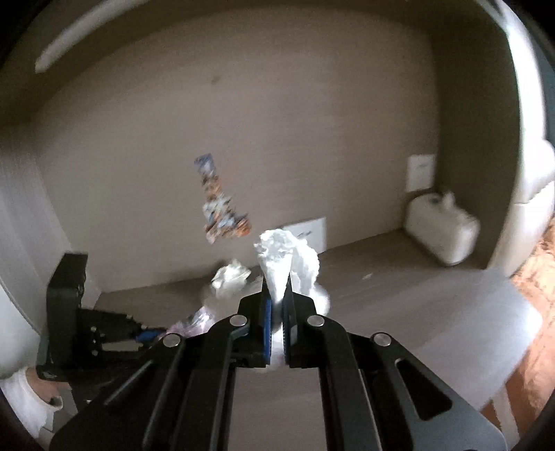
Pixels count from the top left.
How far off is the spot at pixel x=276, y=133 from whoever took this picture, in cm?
32.9 cm
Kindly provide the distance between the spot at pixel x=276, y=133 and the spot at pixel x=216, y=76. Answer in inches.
5.6 in
